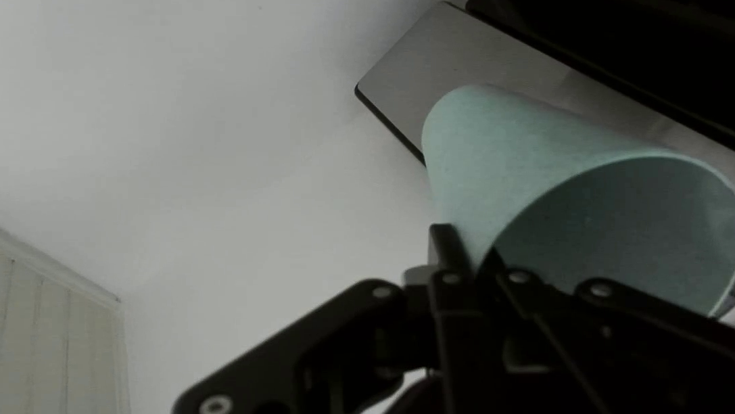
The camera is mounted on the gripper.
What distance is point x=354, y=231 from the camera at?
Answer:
73.4 centimetres
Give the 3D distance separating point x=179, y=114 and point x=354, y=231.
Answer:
29.9 centimetres
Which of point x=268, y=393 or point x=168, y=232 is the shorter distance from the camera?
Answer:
point x=268, y=393
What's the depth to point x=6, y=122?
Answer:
60.4 centimetres
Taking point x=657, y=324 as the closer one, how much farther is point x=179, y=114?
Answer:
59.0 centimetres
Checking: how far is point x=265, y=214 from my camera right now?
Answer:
81.7 centimetres
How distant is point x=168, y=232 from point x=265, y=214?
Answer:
15.7 centimetres
